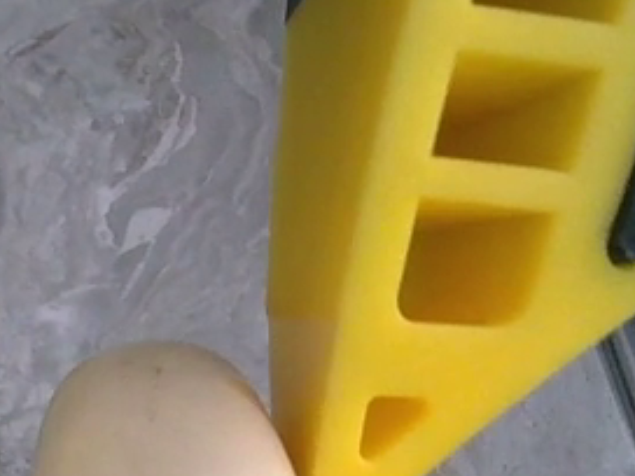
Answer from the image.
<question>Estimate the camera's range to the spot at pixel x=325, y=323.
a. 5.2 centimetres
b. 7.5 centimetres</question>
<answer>b</answer>
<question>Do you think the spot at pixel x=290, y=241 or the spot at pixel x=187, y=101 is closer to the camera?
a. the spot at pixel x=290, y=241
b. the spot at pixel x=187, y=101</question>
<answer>a</answer>
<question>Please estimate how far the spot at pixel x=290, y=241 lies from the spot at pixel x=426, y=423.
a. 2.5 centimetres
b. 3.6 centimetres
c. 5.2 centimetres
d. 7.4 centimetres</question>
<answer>a</answer>
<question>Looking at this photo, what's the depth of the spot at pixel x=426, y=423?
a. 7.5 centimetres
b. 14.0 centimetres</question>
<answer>a</answer>
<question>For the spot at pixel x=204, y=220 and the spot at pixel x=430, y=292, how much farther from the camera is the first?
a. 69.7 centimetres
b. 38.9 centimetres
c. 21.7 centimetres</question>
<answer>b</answer>
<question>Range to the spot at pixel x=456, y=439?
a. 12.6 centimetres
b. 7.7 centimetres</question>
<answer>b</answer>
